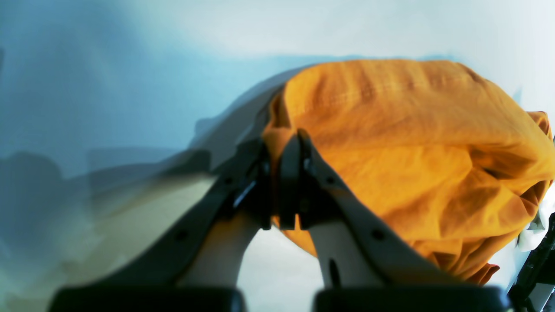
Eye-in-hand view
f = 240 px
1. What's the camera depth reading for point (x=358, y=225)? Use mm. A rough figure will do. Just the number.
64
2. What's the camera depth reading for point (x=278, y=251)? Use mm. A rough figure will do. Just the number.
161
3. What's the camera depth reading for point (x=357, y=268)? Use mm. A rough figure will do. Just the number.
60
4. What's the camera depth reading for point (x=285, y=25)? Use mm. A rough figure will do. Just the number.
126
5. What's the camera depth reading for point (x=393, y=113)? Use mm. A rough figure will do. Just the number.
154
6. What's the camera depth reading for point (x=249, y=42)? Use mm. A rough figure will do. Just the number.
120
